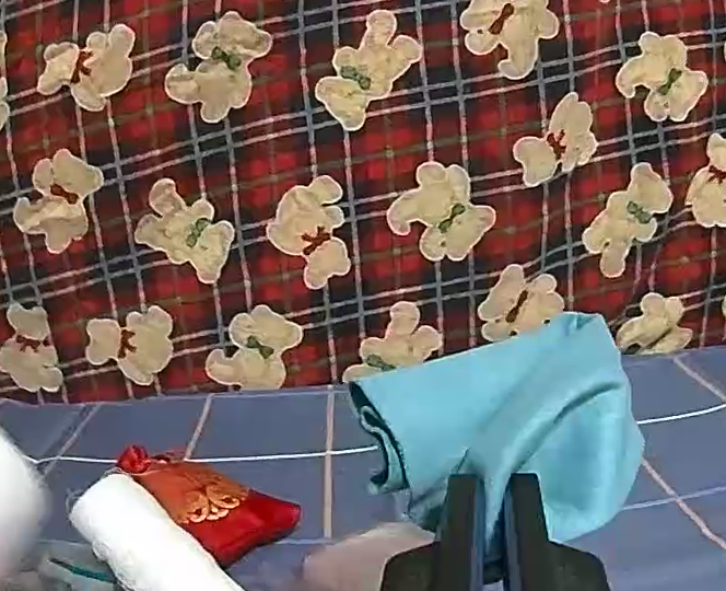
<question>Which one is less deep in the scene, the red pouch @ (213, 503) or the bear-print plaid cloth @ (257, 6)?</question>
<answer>red pouch</answer>
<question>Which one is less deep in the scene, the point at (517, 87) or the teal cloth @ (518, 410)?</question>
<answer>teal cloth @ (518, 410)</answer>
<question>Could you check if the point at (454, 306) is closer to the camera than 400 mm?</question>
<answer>no</answer>
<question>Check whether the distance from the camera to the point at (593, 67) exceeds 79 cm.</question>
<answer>no</answer>
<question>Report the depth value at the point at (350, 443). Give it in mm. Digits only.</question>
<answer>416</answer>
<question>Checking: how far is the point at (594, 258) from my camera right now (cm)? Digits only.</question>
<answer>50.2</answer>
